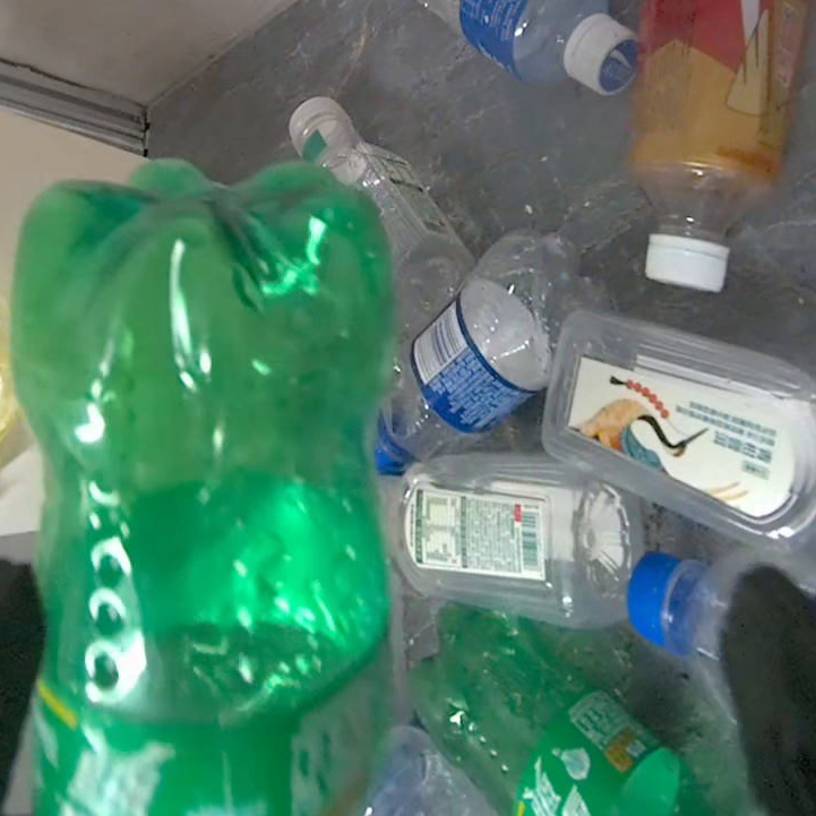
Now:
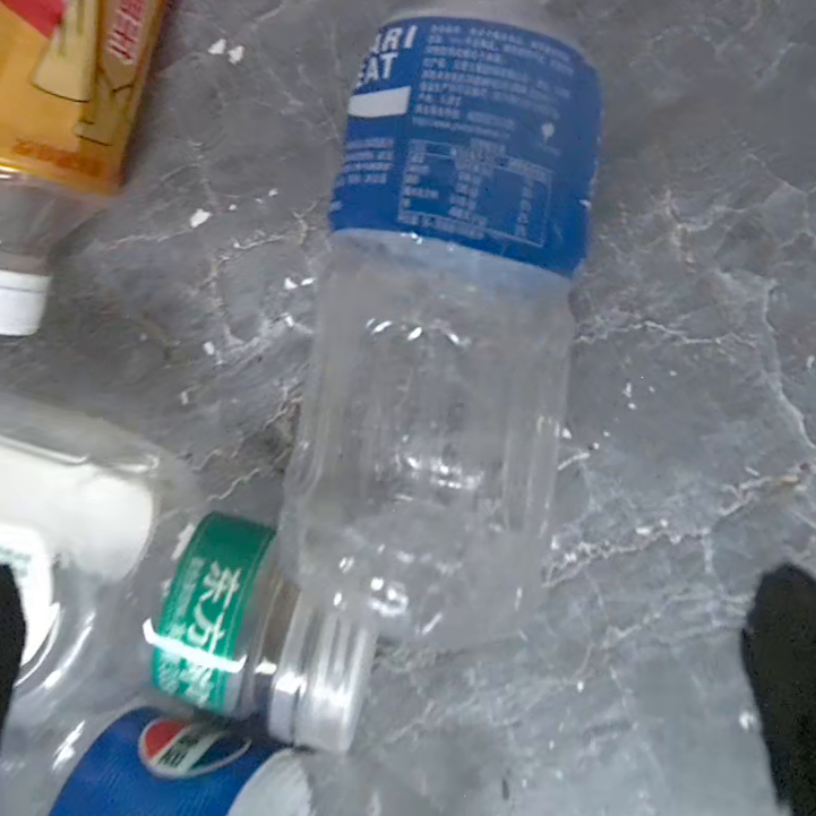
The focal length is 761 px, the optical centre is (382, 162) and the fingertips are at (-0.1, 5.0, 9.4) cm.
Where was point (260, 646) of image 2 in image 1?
out of view
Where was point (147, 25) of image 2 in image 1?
[795, 55]
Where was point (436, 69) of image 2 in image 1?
out of view
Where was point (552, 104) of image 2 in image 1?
out of view
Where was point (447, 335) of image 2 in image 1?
out of view
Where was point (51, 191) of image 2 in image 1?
[734, 184]
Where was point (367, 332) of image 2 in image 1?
out of view
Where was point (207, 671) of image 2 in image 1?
out of view
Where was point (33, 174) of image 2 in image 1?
[728, 170]
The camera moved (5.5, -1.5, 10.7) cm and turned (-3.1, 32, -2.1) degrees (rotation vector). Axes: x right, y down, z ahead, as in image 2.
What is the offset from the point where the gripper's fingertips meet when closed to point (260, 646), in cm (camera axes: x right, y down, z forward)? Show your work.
Same point in image 1: out of view, so can't triangulate
Estimated depth ≈ 17.5 cm
Right of the camera ≈ -2.8 cm
Down from the camera ≈ 10.4 cm
From the fingertips = (right, down, depth) - fingertips = (-2.8, 10.4, 17.5) - (-0.1, 5.0, 9.4) = (-2.7, 5.4, 8.1) cm
Would closing now pinch that exact spot? no
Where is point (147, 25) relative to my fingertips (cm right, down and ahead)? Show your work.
Same point in image 1: (795, 55)
Lens distortion: small
Without the rotation = (795, 55) rotated by (3.1, -32, 2.1) degrees = (340, 33)
Disparity in x = 340 - 147 = 193 px
Pixels from centre = 340 - 382 = -42 px
Depth = (focal length * move right - pixels from centre * move ahead) / disparity = (761 * 5.5 - (-42) * 10.7) / 193 = (4185.5 - (-449.4)) / 193 = 4634.9 / 193 = 24.0 cm
Right of the camera ≈ -7.4 cm
Down from the camera ≈ -4.1 cm
From the fingertips = (right, down, depth) - fingertips = (-7.4, -4.1, 24.0) - (-0.1, 5.0, 9.4) = (-7.3, -9.1, 14.6) cm
Would closing now pinch that exact spot? no
